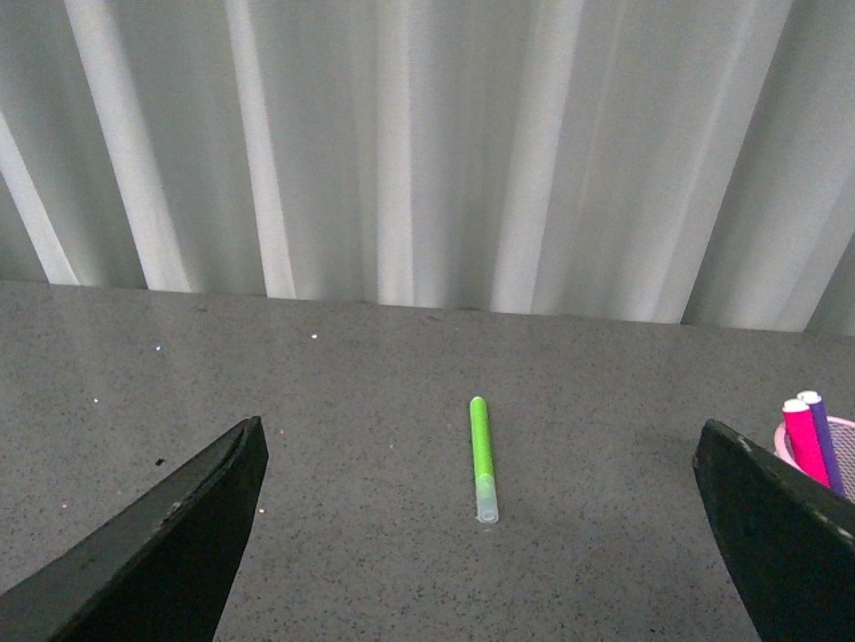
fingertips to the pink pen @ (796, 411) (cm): 32
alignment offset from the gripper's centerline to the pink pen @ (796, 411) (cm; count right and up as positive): (23, -14)
